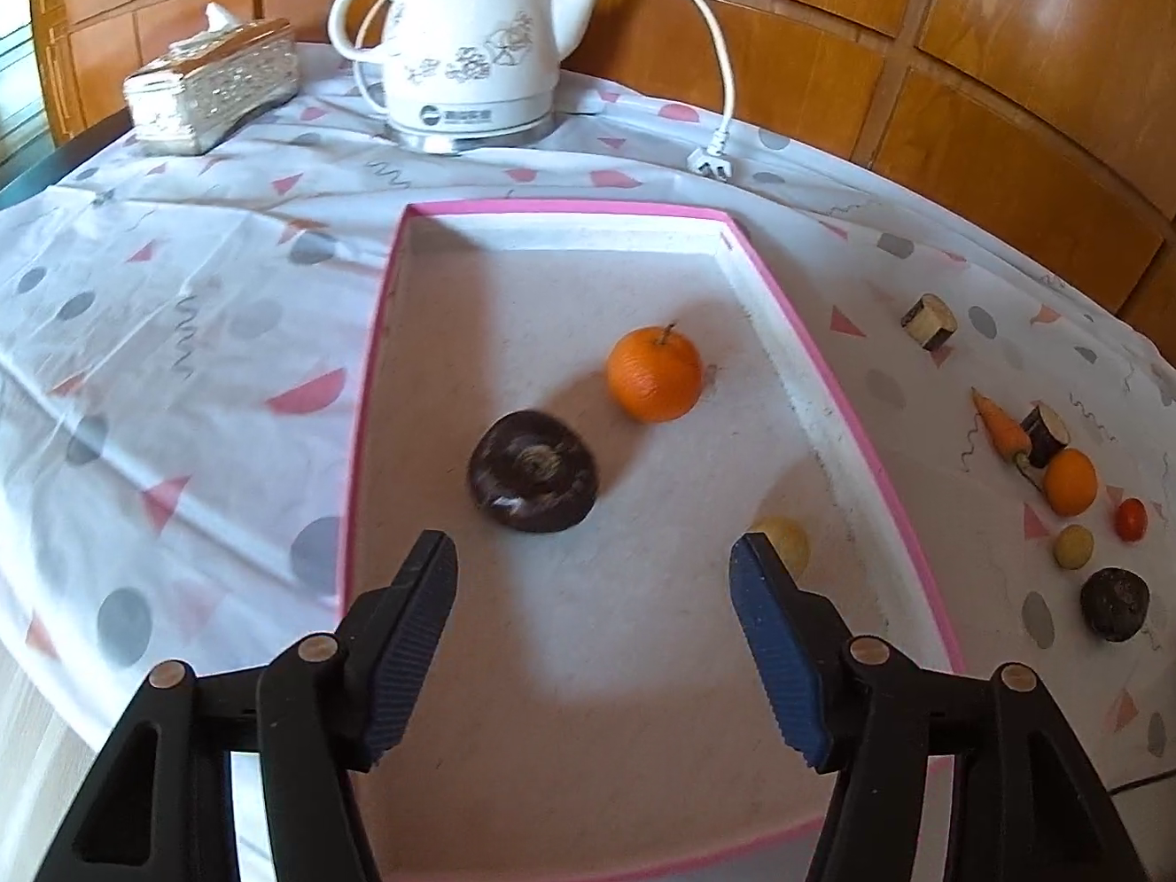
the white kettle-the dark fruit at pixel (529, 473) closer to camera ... The dark fruit
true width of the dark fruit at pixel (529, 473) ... 0.043 m
